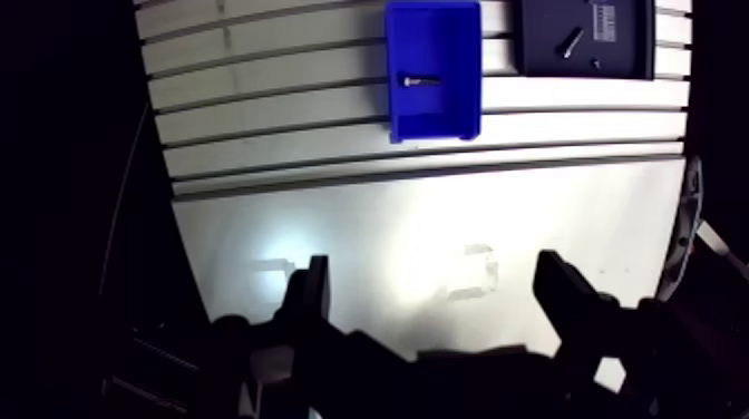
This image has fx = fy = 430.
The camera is 21 inches above the table.
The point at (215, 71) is 0 inches above the table.
